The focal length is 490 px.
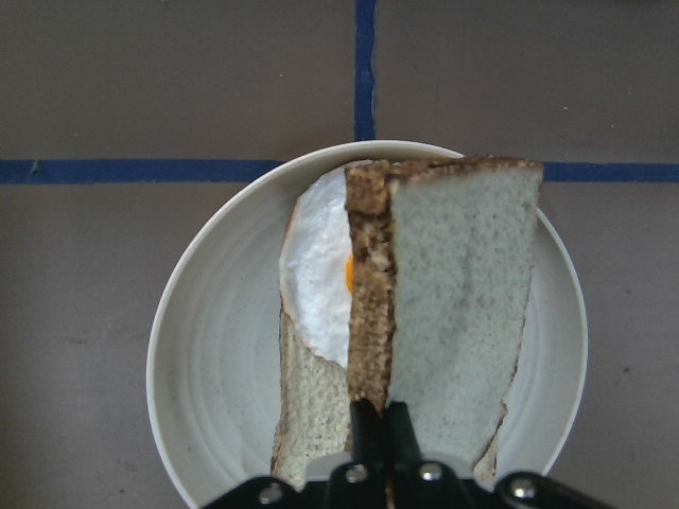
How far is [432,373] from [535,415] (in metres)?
0.123

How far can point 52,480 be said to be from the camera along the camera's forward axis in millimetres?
222

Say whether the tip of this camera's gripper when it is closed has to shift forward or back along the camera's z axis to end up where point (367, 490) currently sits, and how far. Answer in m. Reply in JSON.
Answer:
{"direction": "back", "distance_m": 0.053}

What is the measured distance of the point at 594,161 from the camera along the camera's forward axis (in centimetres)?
25.4

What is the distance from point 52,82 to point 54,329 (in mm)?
104

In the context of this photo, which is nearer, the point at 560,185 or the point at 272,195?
the point at 272,195

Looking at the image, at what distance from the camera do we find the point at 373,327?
142mm

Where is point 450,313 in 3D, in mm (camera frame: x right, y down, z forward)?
(34, 18, 154)

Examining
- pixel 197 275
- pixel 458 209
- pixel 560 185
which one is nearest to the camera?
pixel 458 209

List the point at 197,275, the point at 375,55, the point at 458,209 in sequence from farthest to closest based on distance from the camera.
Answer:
the point at 375,55, the point at 197,275, the point at 458,209

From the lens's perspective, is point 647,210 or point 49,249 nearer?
point 49,249

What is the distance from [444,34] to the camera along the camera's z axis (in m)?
0.230

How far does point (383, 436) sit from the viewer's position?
0.455 ft

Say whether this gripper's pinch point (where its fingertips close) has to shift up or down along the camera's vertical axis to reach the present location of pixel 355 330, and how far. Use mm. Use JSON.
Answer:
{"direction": "up", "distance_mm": 35}

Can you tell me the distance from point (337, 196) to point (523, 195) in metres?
0.075

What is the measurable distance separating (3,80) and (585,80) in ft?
0.864

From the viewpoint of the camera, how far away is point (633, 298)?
27.1 centimetres

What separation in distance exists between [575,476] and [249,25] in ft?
0.955

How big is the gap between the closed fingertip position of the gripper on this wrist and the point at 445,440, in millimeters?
27

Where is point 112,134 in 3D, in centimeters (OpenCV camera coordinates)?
(-9.6, -5.1, 20.7)

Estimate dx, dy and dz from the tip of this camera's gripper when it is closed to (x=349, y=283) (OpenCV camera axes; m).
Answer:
(-0.009, -0.046, 0.044)

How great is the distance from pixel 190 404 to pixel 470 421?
0.388 feet

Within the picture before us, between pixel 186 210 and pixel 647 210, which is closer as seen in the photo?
pixel 186 210

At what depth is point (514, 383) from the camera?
25.2 centimetres

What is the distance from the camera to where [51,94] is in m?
0.201

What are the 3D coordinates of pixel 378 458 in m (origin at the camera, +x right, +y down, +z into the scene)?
(0.009, 0.051, 0.123)

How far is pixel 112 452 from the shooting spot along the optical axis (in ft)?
0.740
